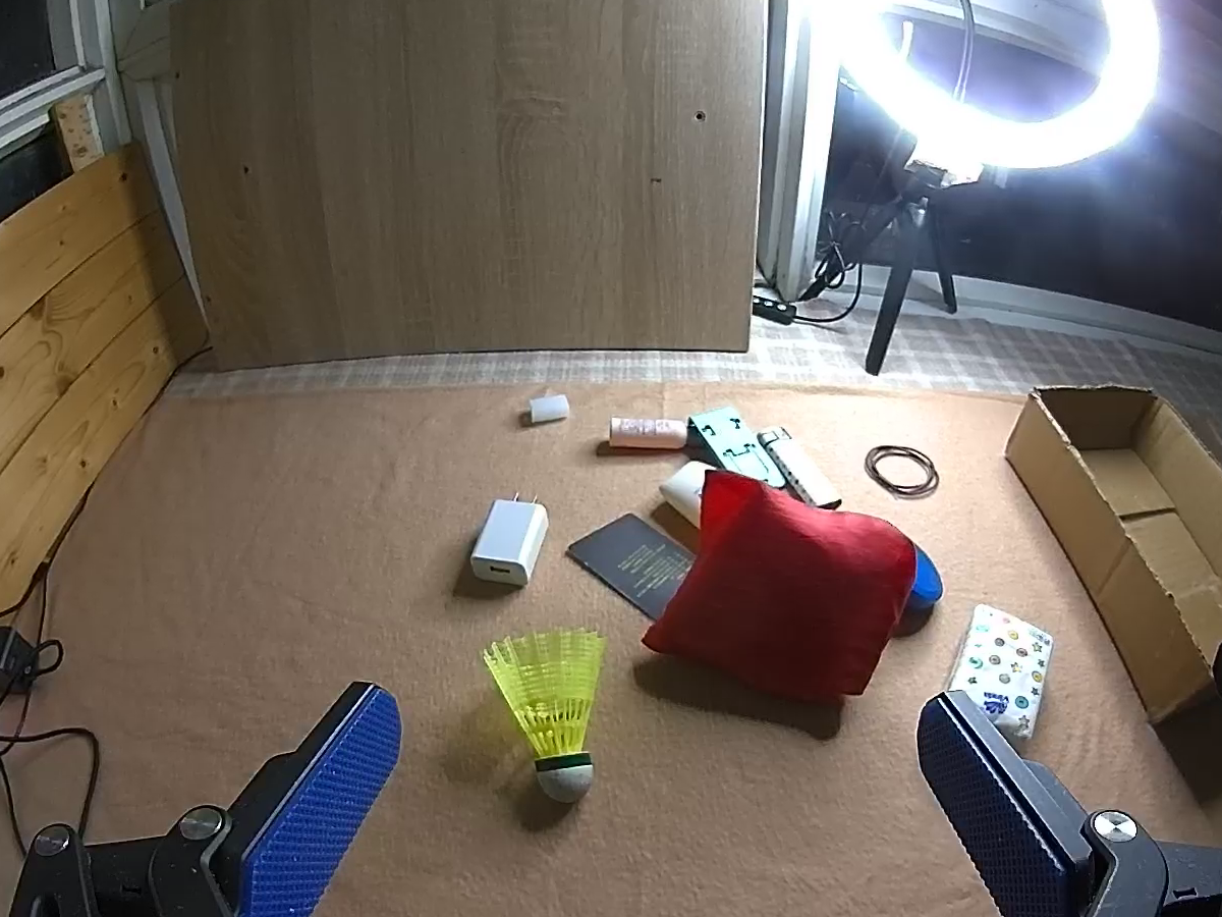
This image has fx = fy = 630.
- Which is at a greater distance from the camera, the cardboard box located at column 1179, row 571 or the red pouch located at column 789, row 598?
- the cardboard box
